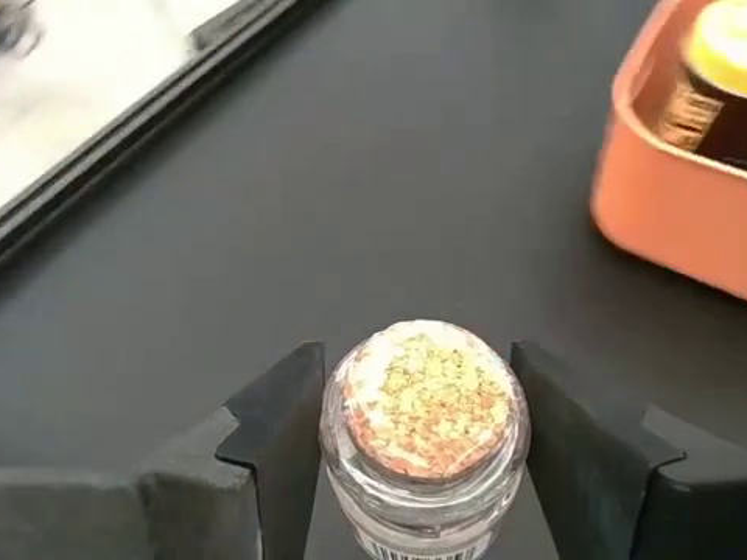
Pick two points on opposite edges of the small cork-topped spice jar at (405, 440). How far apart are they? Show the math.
Actual size ~ 3.6 cm
Edge pixels: (321, 440), (528, 440)
Size in the image = 528 - 321 = 207 px
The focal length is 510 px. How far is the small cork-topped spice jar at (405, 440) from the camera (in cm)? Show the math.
Depth = focal length * actual size / size in the image = 510 * 3.6 / 207 = 8.9 cm
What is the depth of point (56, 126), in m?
1.638
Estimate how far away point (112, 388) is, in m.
0.237
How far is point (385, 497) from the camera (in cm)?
8.3
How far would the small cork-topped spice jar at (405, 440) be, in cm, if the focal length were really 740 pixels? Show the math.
Depth = focal length * actual size / size in the image = 740 * 3.6 / 207 = 12.9 cm
